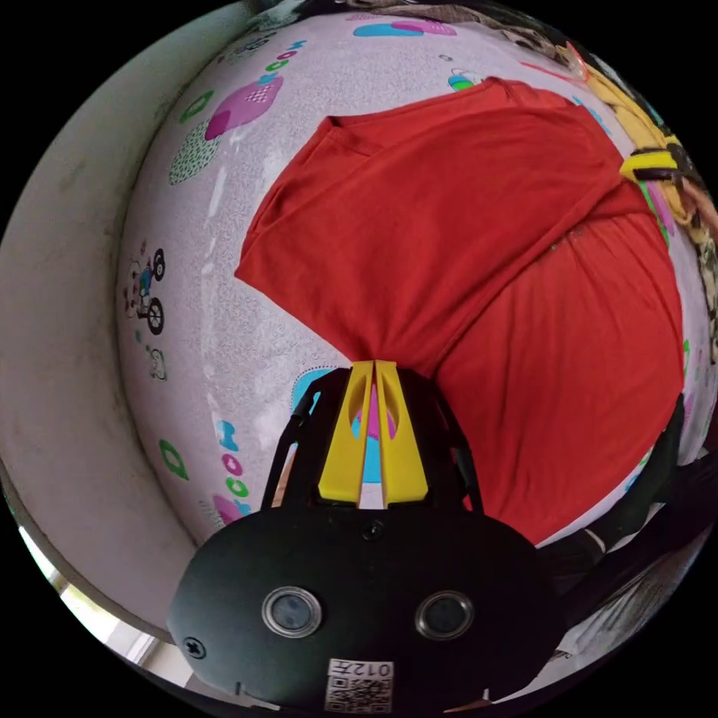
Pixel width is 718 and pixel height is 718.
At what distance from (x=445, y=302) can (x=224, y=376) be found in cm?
22.2

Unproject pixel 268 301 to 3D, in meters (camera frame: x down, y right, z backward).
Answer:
(-0.051, -0.079, -0.179)

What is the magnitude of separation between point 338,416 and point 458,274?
12.4 cm

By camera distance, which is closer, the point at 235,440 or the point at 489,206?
the point at 489,206

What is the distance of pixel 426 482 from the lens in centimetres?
6.2

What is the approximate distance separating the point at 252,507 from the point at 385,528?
324mm

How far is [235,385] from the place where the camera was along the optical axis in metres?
0.206

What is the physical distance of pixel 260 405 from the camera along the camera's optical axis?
20.4cm

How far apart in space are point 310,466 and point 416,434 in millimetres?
41

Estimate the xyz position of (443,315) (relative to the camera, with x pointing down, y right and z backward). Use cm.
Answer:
(-3.1, 6.0, -14.6)

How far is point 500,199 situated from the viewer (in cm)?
12.0

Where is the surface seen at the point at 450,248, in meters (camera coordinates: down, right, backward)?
(-0.078, 0.064, -0.134)

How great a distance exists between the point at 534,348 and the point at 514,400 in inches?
1.84

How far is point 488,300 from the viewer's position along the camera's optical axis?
141 millimetres

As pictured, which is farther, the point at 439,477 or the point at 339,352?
the point at 339,352

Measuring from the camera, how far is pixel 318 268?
156 millimetres

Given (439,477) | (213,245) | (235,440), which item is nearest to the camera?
(439,477)

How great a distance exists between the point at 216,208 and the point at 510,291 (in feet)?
0.953

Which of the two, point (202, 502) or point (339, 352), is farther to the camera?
point (202, 502)

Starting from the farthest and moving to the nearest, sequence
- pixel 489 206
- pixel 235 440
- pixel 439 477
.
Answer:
pixel 235 440
pixel 489 206
pixel 439 477

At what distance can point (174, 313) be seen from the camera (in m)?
0.206

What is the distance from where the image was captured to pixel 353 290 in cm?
15.2

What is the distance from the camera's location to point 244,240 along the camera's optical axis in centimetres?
16.6
